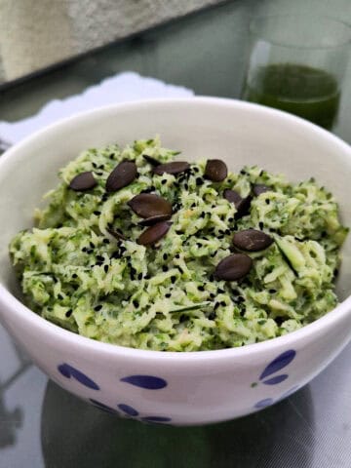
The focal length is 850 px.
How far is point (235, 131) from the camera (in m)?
0.48
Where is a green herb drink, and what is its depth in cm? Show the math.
Location: (296, 92)
Edges: (252, 79), (338, 103)
Size in the image = sqrt((338 - 252)^2 + (103 - 79)^2) = 89 px
Real size ≈ 6.3 cm
Distance from the camera = focal length * real size / size in the image = 850 * 6.3 / 89 = 60.2 cm
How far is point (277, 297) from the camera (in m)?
0.39
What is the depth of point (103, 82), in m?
0.67
